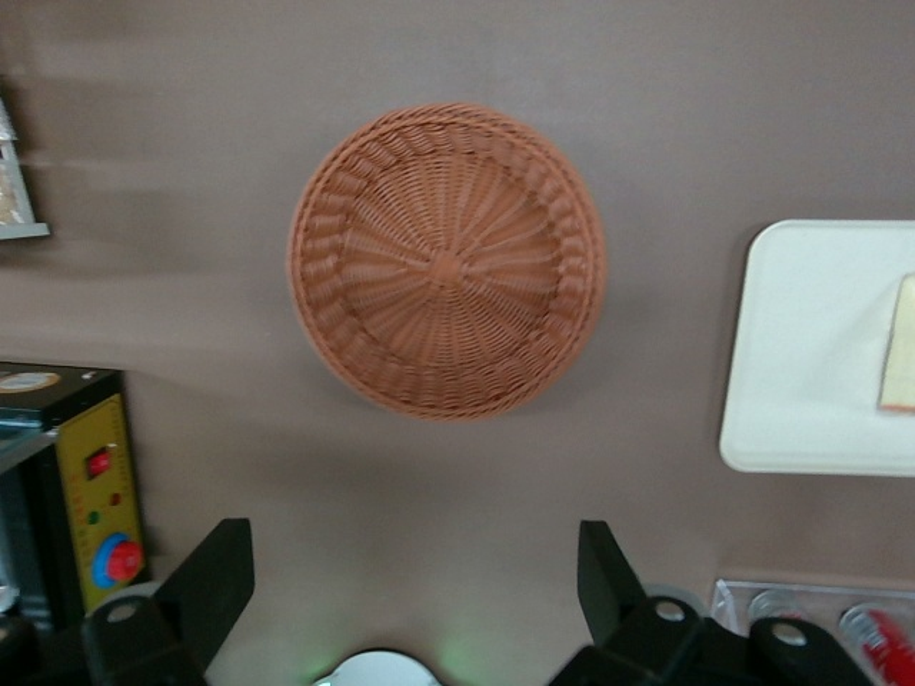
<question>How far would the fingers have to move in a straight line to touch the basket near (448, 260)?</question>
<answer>~40.8 cm.</answer>
